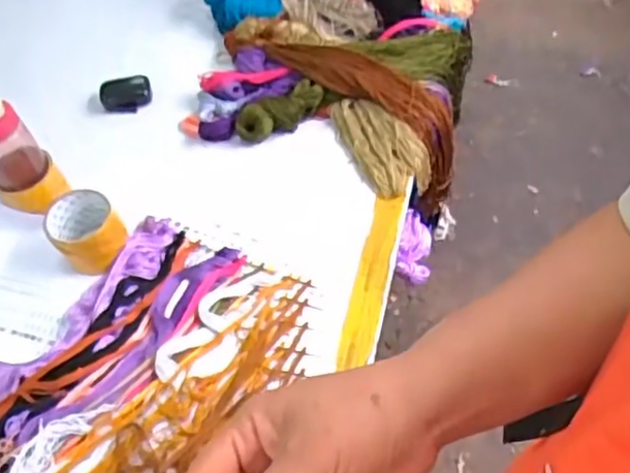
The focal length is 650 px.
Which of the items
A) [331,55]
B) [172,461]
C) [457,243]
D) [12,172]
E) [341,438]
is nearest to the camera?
[341,438]

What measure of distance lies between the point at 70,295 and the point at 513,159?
4.234ft

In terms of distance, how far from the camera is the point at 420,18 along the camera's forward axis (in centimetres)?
104.2

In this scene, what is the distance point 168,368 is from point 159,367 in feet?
0.033

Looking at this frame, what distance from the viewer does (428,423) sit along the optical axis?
12.39 inches

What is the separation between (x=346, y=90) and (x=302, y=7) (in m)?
0.220

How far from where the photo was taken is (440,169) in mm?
995

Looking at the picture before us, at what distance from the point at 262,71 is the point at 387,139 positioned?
231 millimetres

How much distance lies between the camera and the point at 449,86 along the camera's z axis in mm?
1030

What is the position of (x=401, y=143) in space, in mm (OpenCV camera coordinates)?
(124, -135, 923)

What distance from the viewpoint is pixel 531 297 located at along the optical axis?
340mm

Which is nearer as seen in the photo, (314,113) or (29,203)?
(29,203)

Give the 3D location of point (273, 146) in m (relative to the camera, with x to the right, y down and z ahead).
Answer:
(-0.062, -0.135, 0.968)

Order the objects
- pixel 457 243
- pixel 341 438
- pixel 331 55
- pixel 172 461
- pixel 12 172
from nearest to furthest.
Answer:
pixel 341 438 < pixel 172 461 < pixel 12 172 < pixel 331 55 < pixel 457 243

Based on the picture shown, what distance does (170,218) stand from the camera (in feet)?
2.913

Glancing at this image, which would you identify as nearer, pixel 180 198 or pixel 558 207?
pixel 180 198

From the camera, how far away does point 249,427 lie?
316 mm

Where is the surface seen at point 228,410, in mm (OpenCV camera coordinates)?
(-93, 189, 713)

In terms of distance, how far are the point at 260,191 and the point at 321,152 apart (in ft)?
0.371

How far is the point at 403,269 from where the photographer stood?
129.4cm

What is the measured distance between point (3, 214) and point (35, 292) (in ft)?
0.430

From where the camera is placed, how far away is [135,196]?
914 mm

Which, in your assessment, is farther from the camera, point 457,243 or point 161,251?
point 457,243
